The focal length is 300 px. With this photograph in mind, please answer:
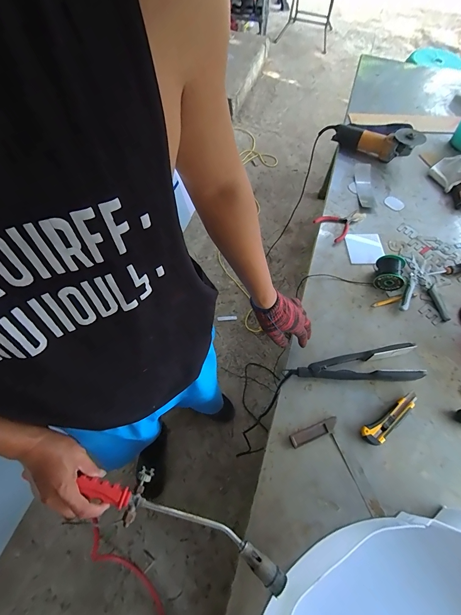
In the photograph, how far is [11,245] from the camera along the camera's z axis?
0.204 meters

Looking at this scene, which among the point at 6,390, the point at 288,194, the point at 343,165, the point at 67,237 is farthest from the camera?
the point at 288,194

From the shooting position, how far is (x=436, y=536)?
24.37 inches

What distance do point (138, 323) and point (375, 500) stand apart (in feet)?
1.913

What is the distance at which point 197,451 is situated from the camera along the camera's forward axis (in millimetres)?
1291

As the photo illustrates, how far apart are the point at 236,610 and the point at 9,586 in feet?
3.614

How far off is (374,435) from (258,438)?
30.40 inches

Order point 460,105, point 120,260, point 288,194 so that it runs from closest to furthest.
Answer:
1. point 120,260
2. point 460,105
3. point 288,194

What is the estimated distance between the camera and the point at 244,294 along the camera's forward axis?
5.394 ft

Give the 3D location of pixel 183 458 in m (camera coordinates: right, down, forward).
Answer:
(-0.202, 0.648, 1.291)

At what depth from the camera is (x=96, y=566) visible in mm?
1108

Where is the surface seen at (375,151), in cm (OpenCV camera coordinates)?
(50.3, -54.1, 104.0)

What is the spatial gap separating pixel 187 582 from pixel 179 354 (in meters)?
1.161

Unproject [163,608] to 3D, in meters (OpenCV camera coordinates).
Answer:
(-0.235, 1.055, 1.054)

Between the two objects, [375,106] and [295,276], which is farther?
[295,276]

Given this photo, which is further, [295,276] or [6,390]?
[295,276]

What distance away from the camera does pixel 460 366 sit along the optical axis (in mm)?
715

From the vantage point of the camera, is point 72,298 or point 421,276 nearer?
point 72,298

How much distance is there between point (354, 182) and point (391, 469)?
82.7cm

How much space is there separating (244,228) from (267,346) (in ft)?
3.605

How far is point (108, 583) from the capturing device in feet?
3.560

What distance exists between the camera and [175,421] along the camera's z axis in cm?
133.1

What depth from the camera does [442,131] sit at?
110.2 centimetres
